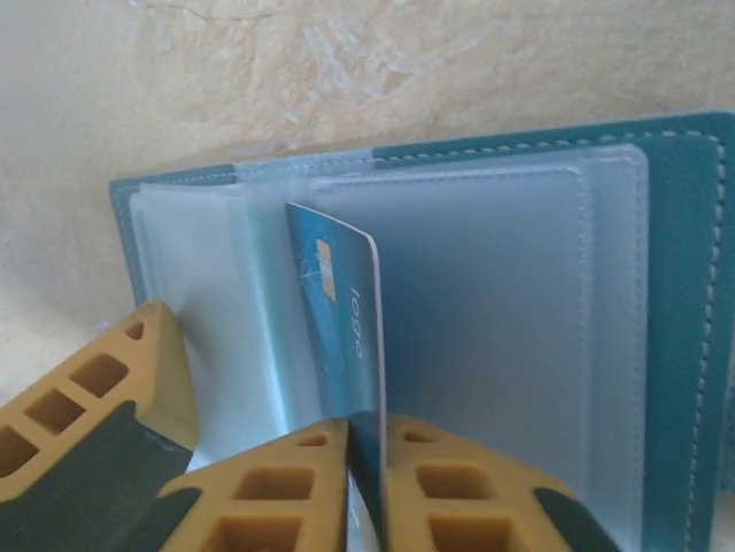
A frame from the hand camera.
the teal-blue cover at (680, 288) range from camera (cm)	7
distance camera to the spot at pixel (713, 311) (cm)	7
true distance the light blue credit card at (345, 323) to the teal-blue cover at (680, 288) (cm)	6
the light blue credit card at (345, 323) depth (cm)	9
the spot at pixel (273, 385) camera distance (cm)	12
